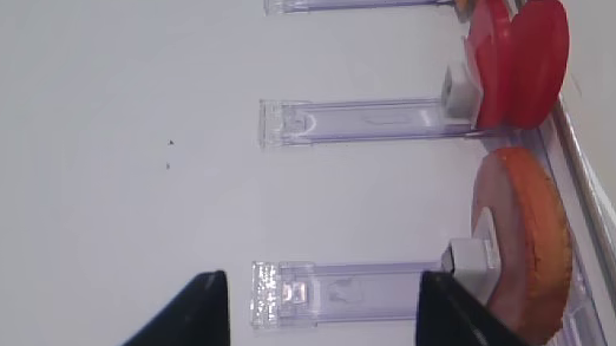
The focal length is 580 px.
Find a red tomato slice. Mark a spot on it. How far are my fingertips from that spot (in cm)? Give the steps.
Where the fingertips would meet: at (323, 293), depth ~ 12.1 cm
Red tomato slice: at (538, 26), depth ~ 33.2 cm
Forward = object depth - fingertip depth = 33.2 - 12.1 = 21.1 cm
Right of the fingertips ~ 12.4 cm
Down from the fingertips ~ -10.4 cm
Total distance = sqrt(forward**2 + right**2 + down**2) = sqrt(21.1**2 + 12.4**2 + (-10.4)**2) = 26.6 cm
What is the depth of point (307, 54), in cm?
44.4
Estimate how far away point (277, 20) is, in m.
0.469
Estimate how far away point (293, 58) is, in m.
0.443
